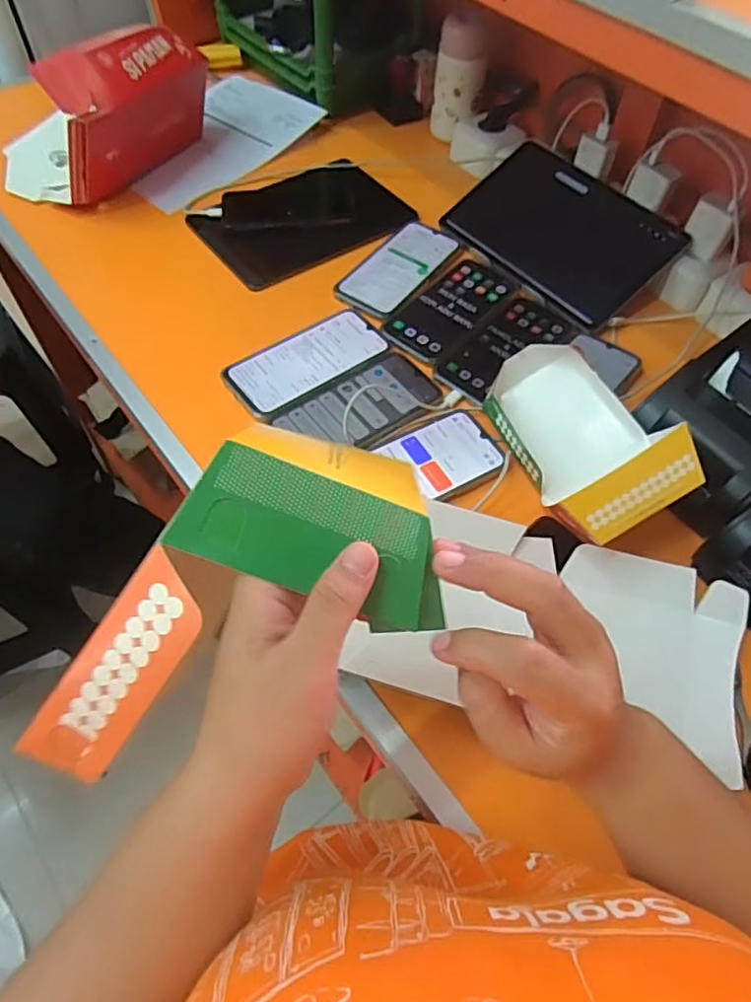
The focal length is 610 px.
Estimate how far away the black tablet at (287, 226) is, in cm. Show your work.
Edge pixels: (185, 220), (417, 214)
Real size ≈ 29.1 cm
Apparent size = √((417 − 185)² + (220 − 214)²) = 232 px
Distance = focal length × real size / apparent size = 610 × 29.1 / 232 = 76.5 cm
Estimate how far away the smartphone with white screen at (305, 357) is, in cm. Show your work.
Edge pixels: (238, 399), (369, 325)
Real size ≈ 15.8 cm
Apparent size = √((369 − 238)² + (399 − 325)²) = 150 px
Distance = focal length × real size / apparent size = 610 × 15.8 / 150 = 64.3 cm
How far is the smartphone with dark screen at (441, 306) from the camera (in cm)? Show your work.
Edge pixels: (403, 349), (497, 270)
Real size ≈ 14.0 cm
Apparent size = √((497 − 403)² + (349 − 270)²) = 123 px
Distance = focal length × real size / apparent size = 610 × 14.0 / 123 = 69.4 cm
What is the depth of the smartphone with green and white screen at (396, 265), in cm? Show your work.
Edge pixels: (355, 307), (438, 231)
Real size ≈ 13.5 cm
Apparent size = √((438 − 355)² + (307 − 231)²) = 113 px
Distance = focal length × real size / apparent size = 610 × 13.5 / 113 = 72.9 cm
